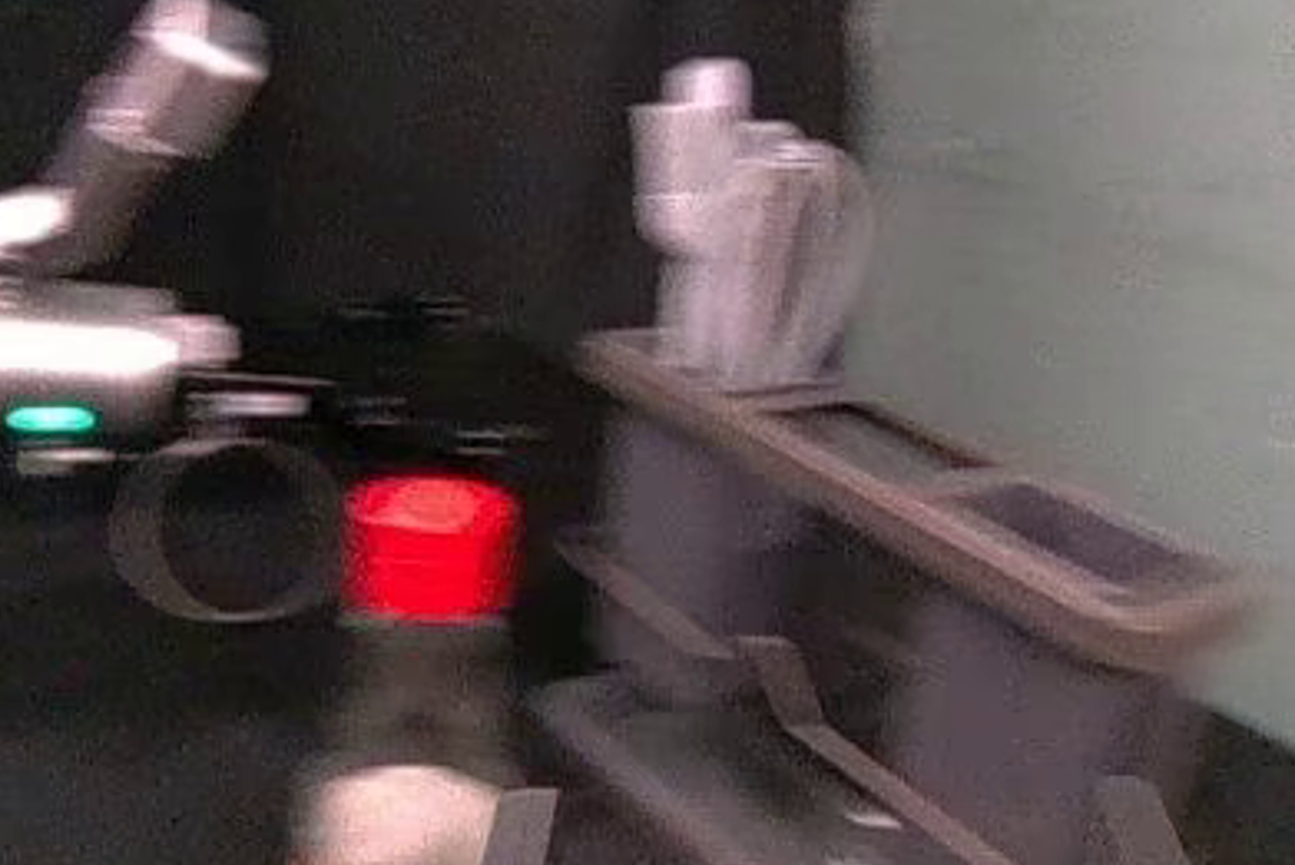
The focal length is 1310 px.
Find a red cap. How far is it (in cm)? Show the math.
Position in the image: (432, 538)
Edge pixels: (346, 548), (511, 548)
Size in the image = 511 - 346 = 165 px
True size: about 3.6 cm
Depth = focal length * true size / size in the image = 1310 * 3.6 / 165 = 28.6 cm
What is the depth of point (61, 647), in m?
0.511
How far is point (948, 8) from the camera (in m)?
1.020
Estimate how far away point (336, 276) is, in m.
0.988
